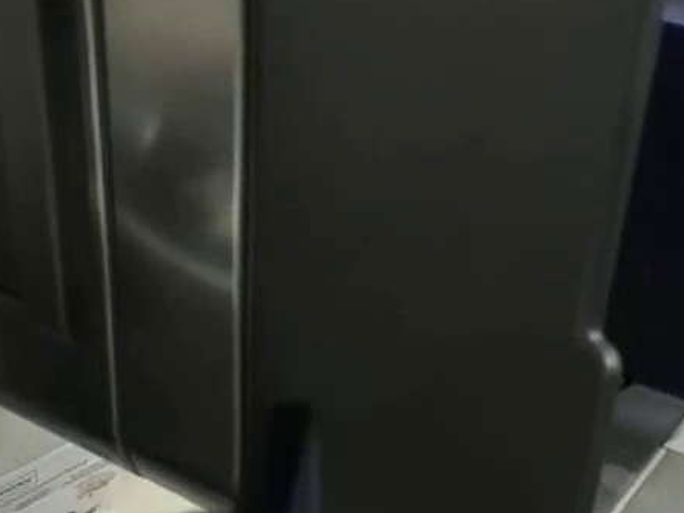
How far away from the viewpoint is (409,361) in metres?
0.249

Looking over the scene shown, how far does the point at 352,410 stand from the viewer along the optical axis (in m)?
0.270

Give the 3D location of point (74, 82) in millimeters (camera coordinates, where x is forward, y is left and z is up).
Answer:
(292, 67, 44)

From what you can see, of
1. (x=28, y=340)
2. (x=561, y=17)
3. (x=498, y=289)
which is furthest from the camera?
(x=28, y=340)

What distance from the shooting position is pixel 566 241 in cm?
20.4

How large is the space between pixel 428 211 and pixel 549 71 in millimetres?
45

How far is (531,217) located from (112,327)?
155 mm

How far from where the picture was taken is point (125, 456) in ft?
1.134

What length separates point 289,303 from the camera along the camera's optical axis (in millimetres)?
279

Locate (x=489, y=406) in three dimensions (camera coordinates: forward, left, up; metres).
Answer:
(0.232, -0.031, -0.031)

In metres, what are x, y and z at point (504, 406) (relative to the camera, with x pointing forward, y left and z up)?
(0.228, -0.033, -0.031)

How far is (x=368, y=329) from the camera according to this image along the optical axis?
0.258 meters

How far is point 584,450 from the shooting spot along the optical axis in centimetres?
21.4

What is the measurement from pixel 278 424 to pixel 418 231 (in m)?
0.096

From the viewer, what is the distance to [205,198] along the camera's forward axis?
0.285 metres

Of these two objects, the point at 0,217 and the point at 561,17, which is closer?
the point at 561,17

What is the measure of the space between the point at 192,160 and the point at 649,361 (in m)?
0.493

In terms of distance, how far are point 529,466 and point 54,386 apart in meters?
0.176

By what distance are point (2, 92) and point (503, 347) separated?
0.495 feet

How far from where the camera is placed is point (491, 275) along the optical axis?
0.727 ft

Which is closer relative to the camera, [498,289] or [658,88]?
[498,289]

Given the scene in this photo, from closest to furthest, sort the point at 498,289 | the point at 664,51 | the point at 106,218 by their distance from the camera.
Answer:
1. the point at 498,289
2. the point at 106,218
3. the point at 664,51

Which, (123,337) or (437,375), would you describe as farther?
(123,337)
